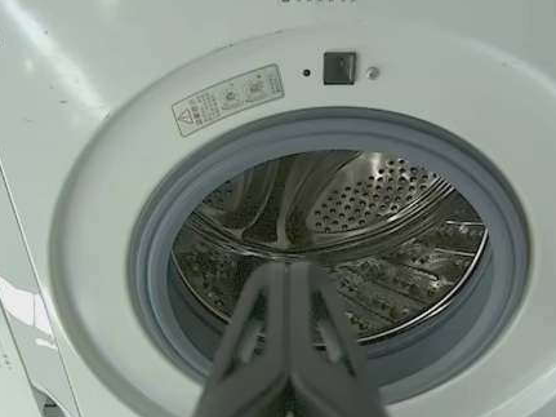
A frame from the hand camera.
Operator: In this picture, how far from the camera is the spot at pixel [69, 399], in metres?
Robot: 0.63 m
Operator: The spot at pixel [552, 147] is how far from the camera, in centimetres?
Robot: 47 cm
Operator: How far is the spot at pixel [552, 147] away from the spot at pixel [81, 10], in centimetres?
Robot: 34 cm
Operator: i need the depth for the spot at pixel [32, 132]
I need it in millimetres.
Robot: 449 mm
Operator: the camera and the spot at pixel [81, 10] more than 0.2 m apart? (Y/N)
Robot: Y
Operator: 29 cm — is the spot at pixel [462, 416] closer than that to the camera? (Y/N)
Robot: N
